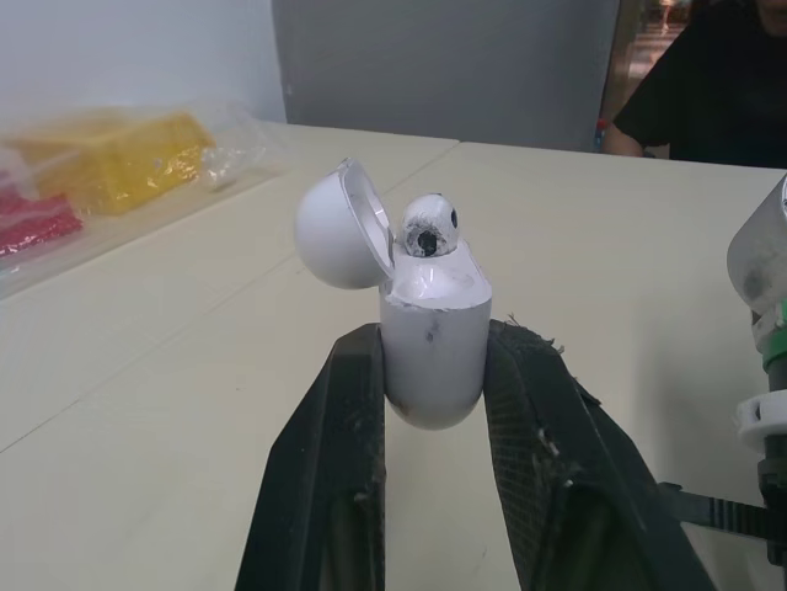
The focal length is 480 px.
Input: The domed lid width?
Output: about 1.7 cm
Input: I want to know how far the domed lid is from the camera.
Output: about 7.8 cm
